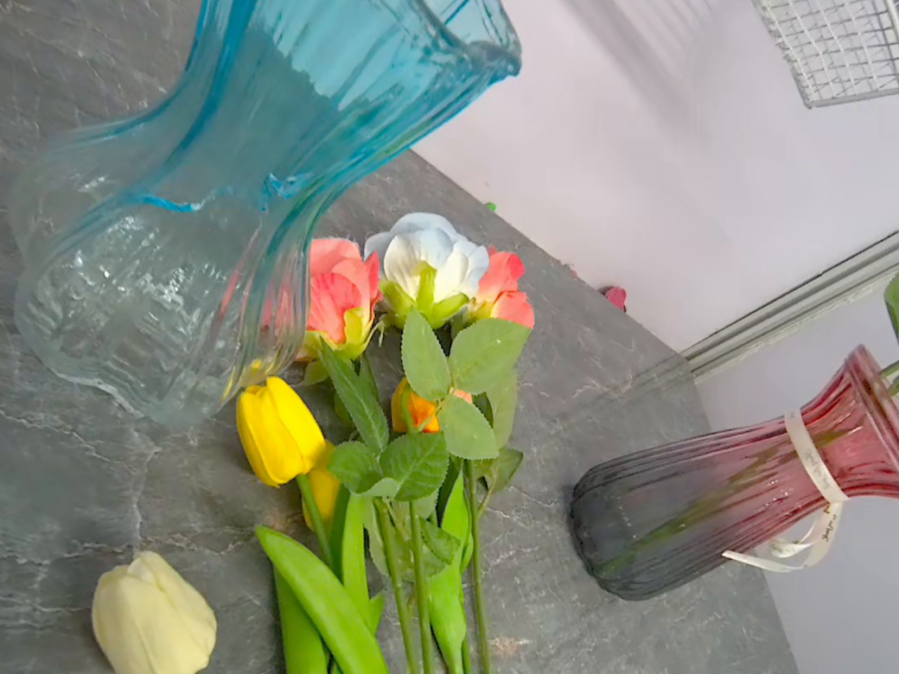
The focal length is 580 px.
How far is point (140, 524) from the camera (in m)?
0.237
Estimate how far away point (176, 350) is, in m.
0.211
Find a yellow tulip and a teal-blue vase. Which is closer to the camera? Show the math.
Yellow tulip: pixel (283, 442), depth ≈ 25.3 cm
Teal-blue vase: pixel (353, 32), depth ≈ 13.7 cm
Comparison: 13.7 < 25.3
Closer: teal-blue vase
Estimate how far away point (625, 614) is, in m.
0.462
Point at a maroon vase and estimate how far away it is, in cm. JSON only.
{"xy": [687, 500], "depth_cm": 41.0}
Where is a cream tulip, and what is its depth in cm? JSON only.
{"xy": [151, 615], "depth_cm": 19.4}
